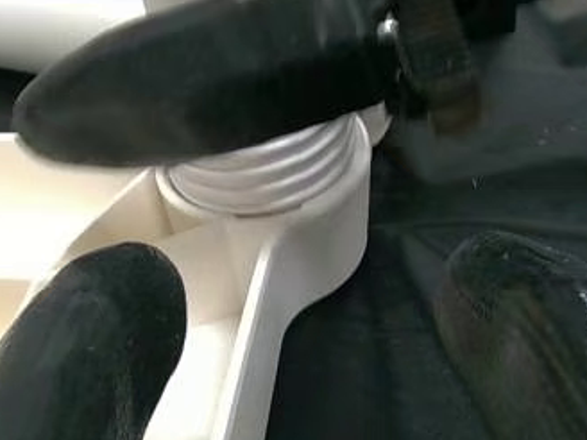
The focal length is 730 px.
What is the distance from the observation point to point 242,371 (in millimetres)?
157

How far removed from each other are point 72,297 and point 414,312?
146mm

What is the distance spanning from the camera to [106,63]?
4.93 inches

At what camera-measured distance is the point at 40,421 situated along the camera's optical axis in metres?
0.060

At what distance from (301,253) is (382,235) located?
52mm

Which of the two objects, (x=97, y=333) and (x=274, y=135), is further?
(x=274, y=135)

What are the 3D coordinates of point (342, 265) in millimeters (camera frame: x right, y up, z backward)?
(14, -13, -206)

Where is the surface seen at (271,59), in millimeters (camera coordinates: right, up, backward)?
(-4, 27, -121)

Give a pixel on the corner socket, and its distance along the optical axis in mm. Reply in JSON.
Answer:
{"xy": [269, 190], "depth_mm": 172}

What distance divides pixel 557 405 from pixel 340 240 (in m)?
0.128

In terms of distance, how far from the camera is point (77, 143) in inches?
5.27

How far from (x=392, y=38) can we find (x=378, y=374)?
102mm

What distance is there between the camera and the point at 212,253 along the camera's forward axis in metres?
0.189

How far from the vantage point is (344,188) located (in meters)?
0.184

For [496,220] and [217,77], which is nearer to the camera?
[217,77]

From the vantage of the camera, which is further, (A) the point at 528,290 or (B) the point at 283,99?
(B) the point at 283,99

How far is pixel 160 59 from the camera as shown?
123 mm

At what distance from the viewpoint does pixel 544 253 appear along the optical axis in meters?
0.087
